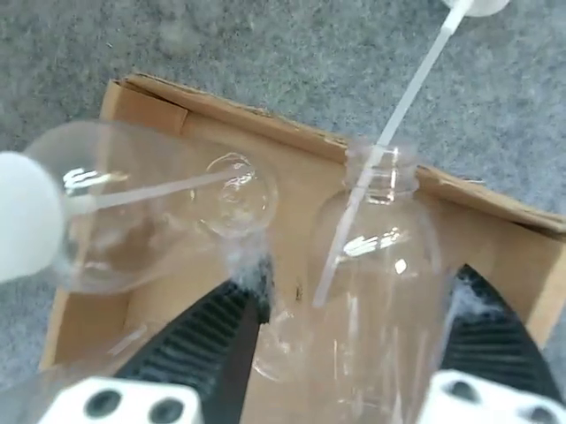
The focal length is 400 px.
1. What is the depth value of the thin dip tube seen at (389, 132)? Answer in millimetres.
about 150 mm
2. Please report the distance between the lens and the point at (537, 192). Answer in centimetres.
about 13.7 cm
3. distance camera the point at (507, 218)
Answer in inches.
about 5.1 in
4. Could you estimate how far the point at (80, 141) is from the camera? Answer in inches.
about 3.5 in
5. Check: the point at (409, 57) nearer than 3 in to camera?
nope
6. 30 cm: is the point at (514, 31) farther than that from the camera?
nope
